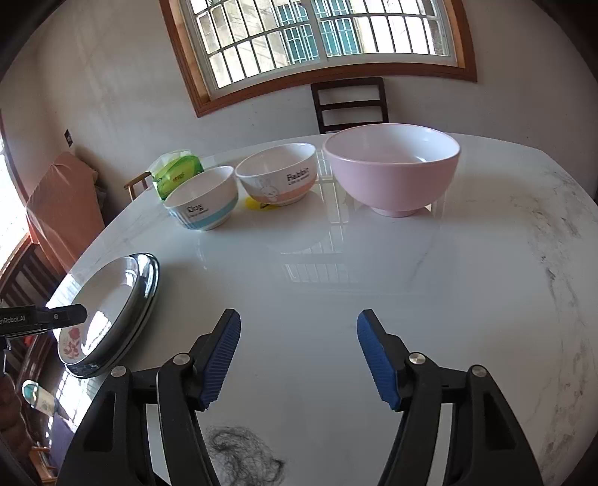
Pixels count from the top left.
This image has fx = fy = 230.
Which would the camera see as farther away: the green tissue pack at (178, 174) or the dark chair at (350, 103)? The dark chair
Which would the camera see as farther away: pixel (108, 303) or pixel (156, 116)? Pixel (156, 116)
Which would the camera see as farther away: pixel (442, 83) or pixel (168, 121)? Pixel (168, 121)
Which would the camera see as farther away: pixel (318, 286) or pixel (155, 174)? Pixel (155, 174)
What's the z-distance of pixel (313, 80) from the camera (inches)? Roughly 33.6 inches
How far is pixel (108, 303) to the dark chair at (350, 103) (inches)? Roughly 44.0 inches
